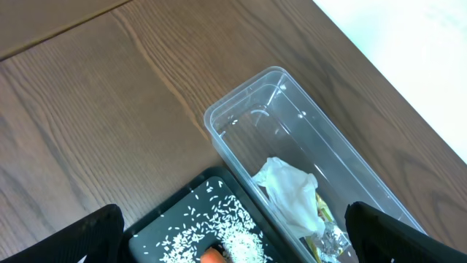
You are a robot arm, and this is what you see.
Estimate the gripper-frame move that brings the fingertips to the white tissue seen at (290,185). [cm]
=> right: 8.5; down: 15.8; forward: 21.5
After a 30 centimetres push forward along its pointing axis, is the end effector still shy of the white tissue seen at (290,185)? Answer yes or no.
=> no
